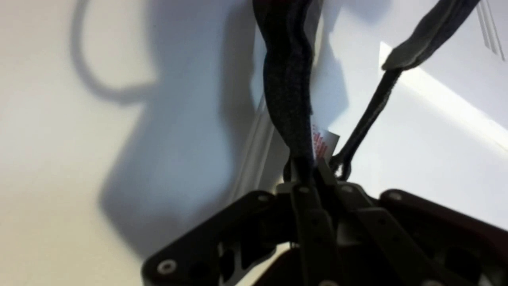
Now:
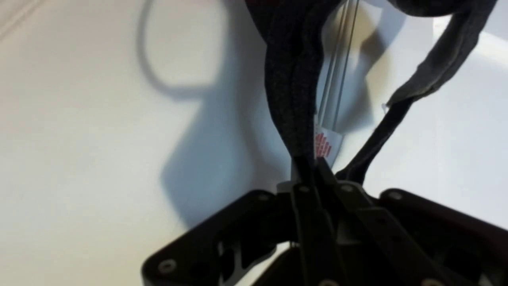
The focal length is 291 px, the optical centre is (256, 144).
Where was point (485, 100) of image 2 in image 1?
[419, 146]
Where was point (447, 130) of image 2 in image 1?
[381, 178]
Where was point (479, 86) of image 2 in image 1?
[415, 131]
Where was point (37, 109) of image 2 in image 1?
out of view
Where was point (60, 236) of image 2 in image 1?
out of view
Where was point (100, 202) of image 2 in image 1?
out of view
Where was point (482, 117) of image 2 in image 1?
[414, 164]
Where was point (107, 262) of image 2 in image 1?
out of view
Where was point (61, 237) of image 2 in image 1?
out of view
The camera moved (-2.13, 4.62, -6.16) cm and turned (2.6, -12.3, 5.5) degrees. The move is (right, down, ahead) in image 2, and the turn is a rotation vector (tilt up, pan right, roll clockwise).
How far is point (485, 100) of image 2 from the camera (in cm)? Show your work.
In image 1: (419, 146)
Lens distortion: small
Without the rotation = (419, 146) rotated by (-2.6, 12.3, -5.5) degrees = (514, 139)
Shift in y = 139 - 100 = 39 px
Pixels from centre = 139 - 144 = -5 px
Depth = (focal length * move down - pixels from centre * move ahead) / shift = (291 * 4.62 - (-5) * (-6.16)) / 39 = (1344.42 - 30.8) / 39 = 1313.62 / 39 = 33.7 cm
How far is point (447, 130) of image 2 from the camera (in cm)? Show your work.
In image 1: (381, 178)
Lens distortion: small
Without the rotation = (381, 178) rotated by (-2.6, 12.3, -5.5) degrees = (469, 180)
Shift in y = 180 - 130 = 50 px
Pixels from centre = 180 - 144 = 36 px
Depth = (focal length * move down - pixels from centre * move ahead) / shift = (291 * 4.62 - 36 * (-6.16)) / 50 = (1344.42 - (-221.76)) / 50 = 1566.18 / 50 = 31.3 cm
